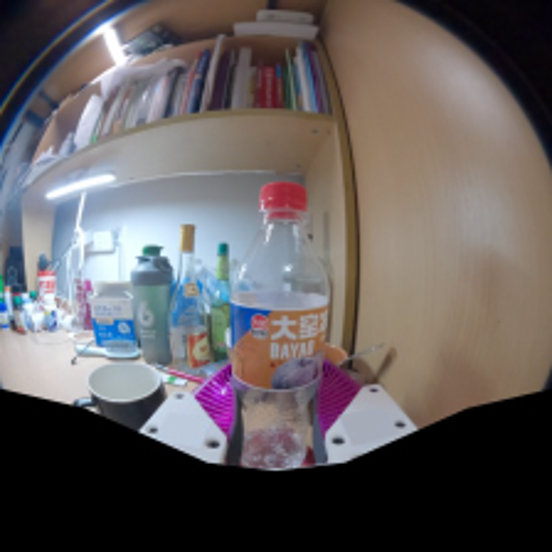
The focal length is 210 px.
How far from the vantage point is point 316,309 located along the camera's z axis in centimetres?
9.3

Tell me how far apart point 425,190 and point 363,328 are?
0.684ft

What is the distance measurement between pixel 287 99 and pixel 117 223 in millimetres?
697

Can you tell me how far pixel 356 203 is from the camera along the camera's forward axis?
30.8 centimetres

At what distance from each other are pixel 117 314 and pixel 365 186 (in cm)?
57.8

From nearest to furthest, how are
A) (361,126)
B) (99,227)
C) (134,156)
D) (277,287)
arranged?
(277,287) → (361,126) → (134,156) → (99,227)

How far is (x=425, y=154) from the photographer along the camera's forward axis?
141 millimetres

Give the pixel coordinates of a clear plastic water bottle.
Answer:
(279, 309)

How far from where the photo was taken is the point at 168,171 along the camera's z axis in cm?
48.2

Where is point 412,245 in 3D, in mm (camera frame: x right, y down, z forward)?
(137, -30, 185)

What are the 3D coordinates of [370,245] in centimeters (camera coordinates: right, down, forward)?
(12.8, -4.0, 27.3)

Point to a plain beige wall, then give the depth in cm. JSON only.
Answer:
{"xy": [444, 223], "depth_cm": 13.6}

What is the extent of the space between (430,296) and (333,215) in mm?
235

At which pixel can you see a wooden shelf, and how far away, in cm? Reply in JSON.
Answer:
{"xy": [210, 129], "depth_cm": 32.2}

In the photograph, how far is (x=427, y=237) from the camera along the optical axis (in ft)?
0.53

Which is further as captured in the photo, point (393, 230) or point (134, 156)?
point (134, 156)

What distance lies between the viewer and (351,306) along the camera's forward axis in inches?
12.41

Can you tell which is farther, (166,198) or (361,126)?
(166,198)

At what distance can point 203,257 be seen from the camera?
0.67 metres

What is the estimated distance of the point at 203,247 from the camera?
26.39 inches
